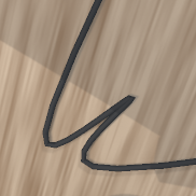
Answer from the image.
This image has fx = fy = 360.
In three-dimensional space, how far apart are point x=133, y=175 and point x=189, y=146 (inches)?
Approx. 1.7 in
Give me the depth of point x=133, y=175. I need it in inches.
Approx. 9.8 in
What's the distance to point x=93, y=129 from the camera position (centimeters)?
Approx. 24.0 cm
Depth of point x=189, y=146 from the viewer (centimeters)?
Approx. 23.7 cm
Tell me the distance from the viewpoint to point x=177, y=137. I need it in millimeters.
Approx. 236 mm
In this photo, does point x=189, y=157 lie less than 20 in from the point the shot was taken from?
Yep
